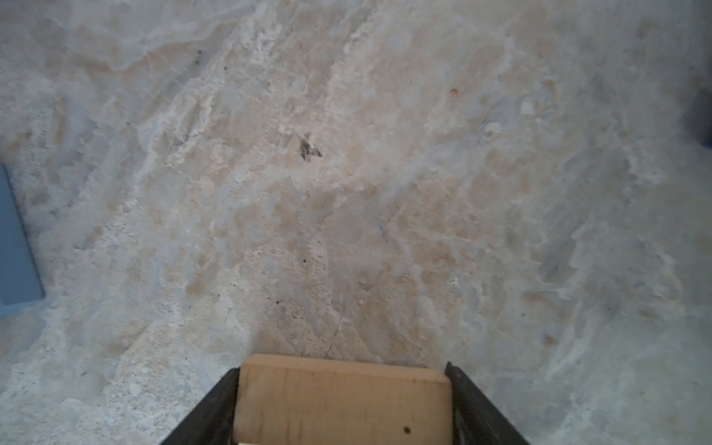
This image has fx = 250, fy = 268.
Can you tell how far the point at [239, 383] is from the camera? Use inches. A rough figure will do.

3 inches

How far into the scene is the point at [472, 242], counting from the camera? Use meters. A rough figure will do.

0.10 meters

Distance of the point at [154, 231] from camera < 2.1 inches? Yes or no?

no

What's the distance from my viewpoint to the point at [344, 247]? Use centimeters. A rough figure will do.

10 centimeters

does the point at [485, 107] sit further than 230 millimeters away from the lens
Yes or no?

no

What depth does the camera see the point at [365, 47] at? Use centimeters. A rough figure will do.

11 centimeters

